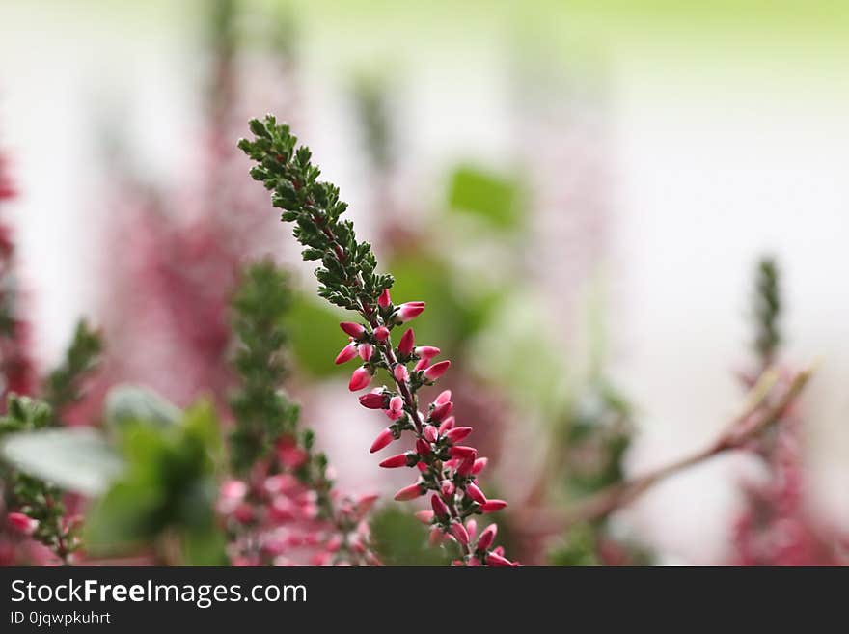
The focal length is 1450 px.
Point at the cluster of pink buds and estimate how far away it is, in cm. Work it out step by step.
Pixel: (426, 430)
Edge pixels: (367, 307), (484, 564)
Size in pixels = sqrt((484 - 367)^2 + (564 - 307)^2) = 282 px
Actual size ≈ 3.3 cm
Depth = focal length * actual size / size in pixels = 1450 * 3.3 / 282 = 17.0 cm
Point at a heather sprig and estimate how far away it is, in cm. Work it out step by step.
Pixel: (381, 350)
Edge pixels: (265, 119), (489, 563)
Size in pixels = sqrt((489 - 265)^2 + (563 - 119)^2) = 497 px
Actual size ≈ 5.8 cm
Depth = focal length * actual size / size in pixels = 1450 * 5.8 / 497 = 16.9 cm
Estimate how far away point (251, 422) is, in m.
0.217
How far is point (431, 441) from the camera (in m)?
0.170
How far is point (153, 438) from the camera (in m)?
0.240
